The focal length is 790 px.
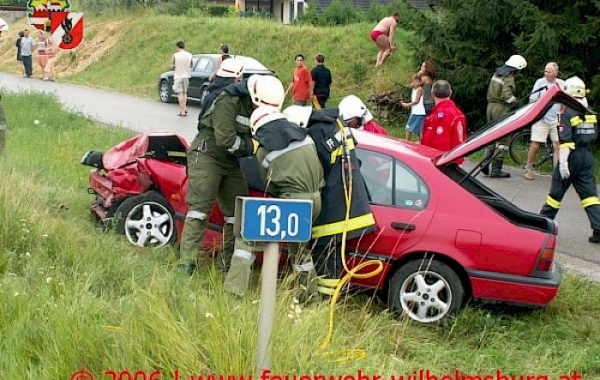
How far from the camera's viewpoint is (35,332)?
433 centimetres

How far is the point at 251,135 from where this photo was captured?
21.0 feet

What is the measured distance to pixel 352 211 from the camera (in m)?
5.87

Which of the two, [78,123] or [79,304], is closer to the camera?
[79,304]

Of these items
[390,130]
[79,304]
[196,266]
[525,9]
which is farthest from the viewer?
[390,130]

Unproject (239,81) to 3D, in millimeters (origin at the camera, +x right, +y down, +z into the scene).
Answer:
(-514, -926, 6695)

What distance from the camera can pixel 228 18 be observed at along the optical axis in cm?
3266

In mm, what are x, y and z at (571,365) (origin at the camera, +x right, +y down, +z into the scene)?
(1818, 1178, 5277)

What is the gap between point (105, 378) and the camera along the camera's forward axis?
3.89m

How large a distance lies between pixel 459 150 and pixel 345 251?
4.03 ft

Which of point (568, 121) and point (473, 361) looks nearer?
point (473, 361)

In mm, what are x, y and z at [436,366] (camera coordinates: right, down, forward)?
(876, 1132, 5047)

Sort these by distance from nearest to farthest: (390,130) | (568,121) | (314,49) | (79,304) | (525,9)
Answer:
(79,304) < (568,121) < (525,9) < (390,130) < (314,49)

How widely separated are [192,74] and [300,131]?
17.7 metres

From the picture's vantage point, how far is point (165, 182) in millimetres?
7102

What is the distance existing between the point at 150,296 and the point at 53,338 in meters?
0.57

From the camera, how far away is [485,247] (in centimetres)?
594

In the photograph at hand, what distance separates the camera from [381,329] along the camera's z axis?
5582 mm

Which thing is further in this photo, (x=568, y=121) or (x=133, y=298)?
(x=568, y=121)

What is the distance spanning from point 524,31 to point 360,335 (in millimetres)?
10896

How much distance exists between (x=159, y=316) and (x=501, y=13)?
40.7ft

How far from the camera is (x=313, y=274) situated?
580 centimetres

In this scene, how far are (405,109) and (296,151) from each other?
12756mm
